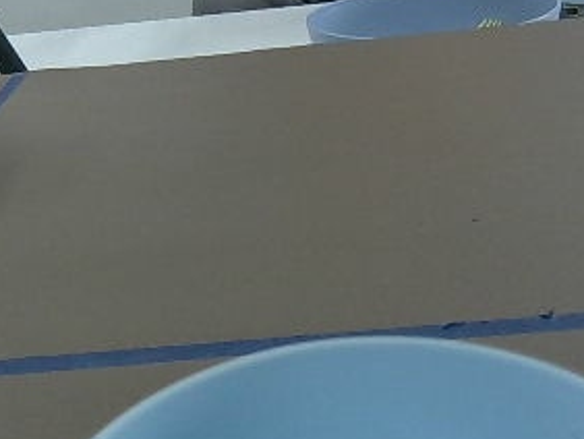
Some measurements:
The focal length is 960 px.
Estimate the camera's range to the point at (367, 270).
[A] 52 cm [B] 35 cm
B
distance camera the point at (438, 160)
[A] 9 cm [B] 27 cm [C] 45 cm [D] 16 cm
C
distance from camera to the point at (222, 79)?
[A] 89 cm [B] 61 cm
B
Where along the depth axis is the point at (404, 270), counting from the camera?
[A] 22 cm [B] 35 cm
B
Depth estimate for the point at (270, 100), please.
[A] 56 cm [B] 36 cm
A
